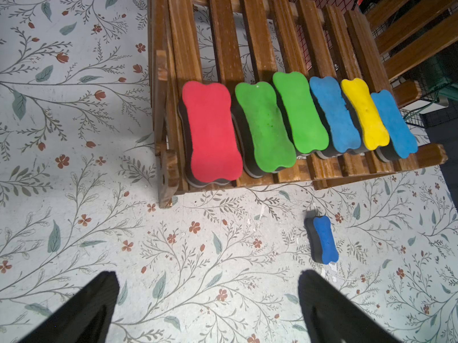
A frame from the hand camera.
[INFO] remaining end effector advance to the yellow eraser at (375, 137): 11.2cm
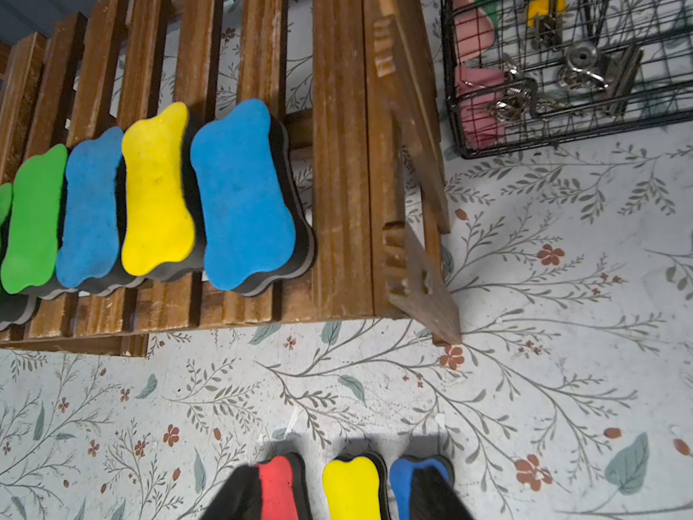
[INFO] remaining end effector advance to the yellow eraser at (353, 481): 10.2cm
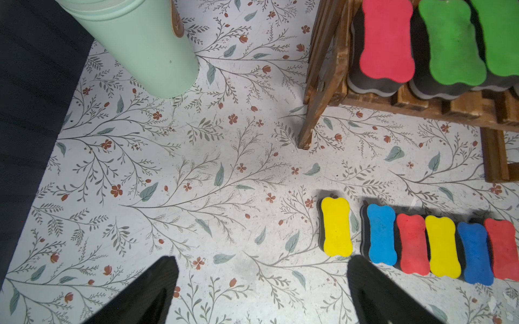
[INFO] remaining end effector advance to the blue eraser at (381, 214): 12.7cm
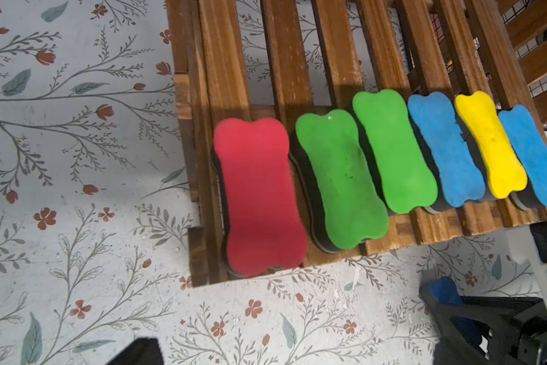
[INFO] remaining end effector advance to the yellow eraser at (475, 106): 13.5cm
